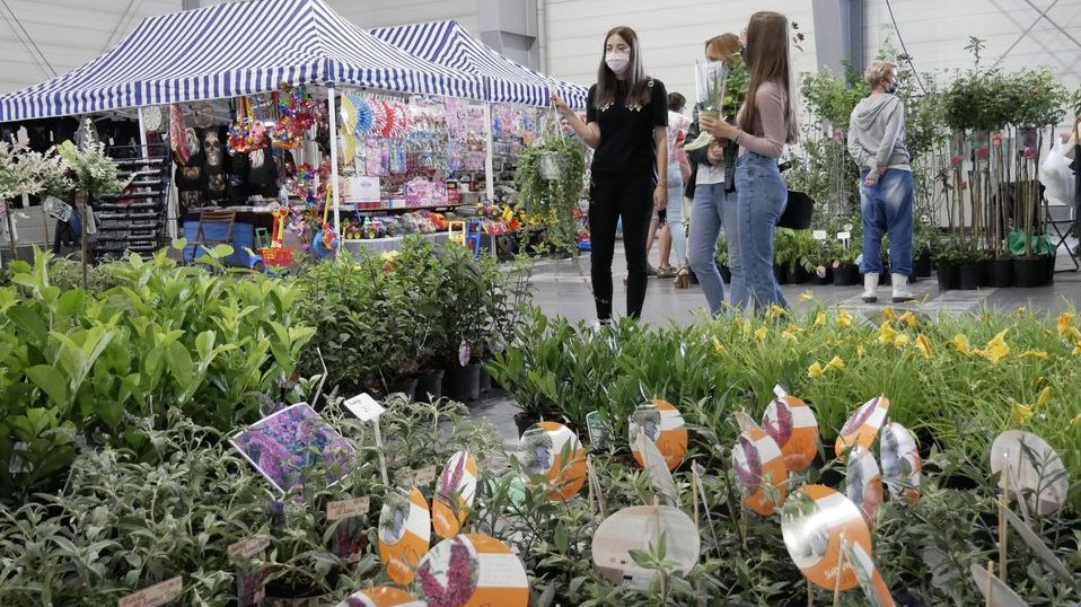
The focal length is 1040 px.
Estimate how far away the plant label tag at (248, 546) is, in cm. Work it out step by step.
Endpoints: (228, 554), (270, 540)
Actual size ≈ 6.3 cm
Apparent size = √((270 − 228)² + (554 − 540)²) = 44 px
Depth = focal length × actual size / apparent size = 1040 × 6.3 / 44 = 148.9 cm
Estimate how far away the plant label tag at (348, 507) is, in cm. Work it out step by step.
Endpoints: (326, 512), (369, 505)
Actual size ≈ 6.9 cm
Apparent size = √((369 − 326)² + (512 − 505)²) = 44 px
Depth = focal length × actual size / apparent size = 1040 × 6.9 / 44 = 163.1 cm
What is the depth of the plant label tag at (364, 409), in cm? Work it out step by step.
Endpoints: (352, 396), (378, 420)
Actual size ≈ 6.1 cm
Apparent size = √((378 − 352)² + (420 − 396)²) = 35 px
Depth = focal length × actual size / apparent size = 1040 × 6.1 / 35 = 181.3 cm
